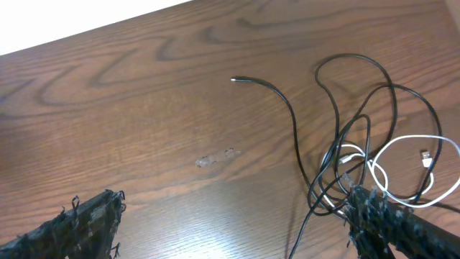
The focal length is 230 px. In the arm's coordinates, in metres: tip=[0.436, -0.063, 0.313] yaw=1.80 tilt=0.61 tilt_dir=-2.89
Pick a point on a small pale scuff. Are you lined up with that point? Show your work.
Small pale scuff: pixel (226, 155)
Going straight down, the gripper lands at: (231, 182)
Offset right in the image ~ -0.010 m
Offset up in the image ~ 0.048 m
Image right, in the arm's axes = (cos(yaw), sin(yaw)) = (cos(1.80), sin(1.80)) = (-0.227, 0.974)
Image up, in the arm's axes = (-sin(yaw), cos(yaw)) = (-0.974, -0.227)
Move = offset right * image right + offset up * image up = -0.010 * (-0.227, 0.974) + 0.048 * (-0.974, -0.227) = (-0.044, -0.021) m
Target = tip + move = (0.436, -0.063) + (-0.044, -0.021) = (0.392, -0.084) m
Distance to move = sqrt((-0.044)**2 + (-0.021)**2) = 0.049 m
Lined up (within 0.02 m)? 0.049 >= 0.02, so no
